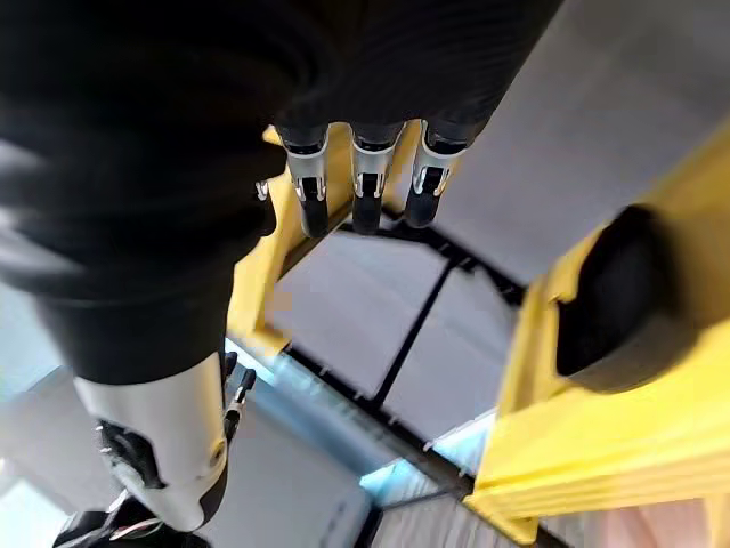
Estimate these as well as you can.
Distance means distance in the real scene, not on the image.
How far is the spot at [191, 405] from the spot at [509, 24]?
10.5 cm.
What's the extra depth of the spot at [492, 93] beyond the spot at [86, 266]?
2.7 cm.
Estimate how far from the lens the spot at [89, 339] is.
6.6 cm.
